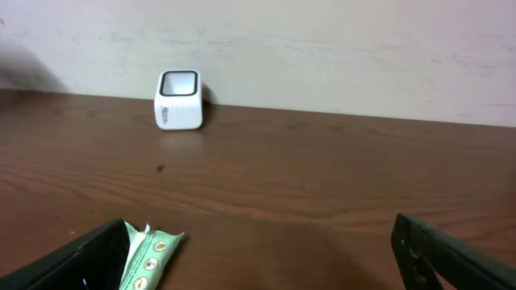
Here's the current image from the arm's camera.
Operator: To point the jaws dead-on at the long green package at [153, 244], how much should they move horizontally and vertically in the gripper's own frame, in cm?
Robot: left by 9.9; down by 12.1
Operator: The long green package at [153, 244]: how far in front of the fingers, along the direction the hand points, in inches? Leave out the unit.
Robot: 4.5
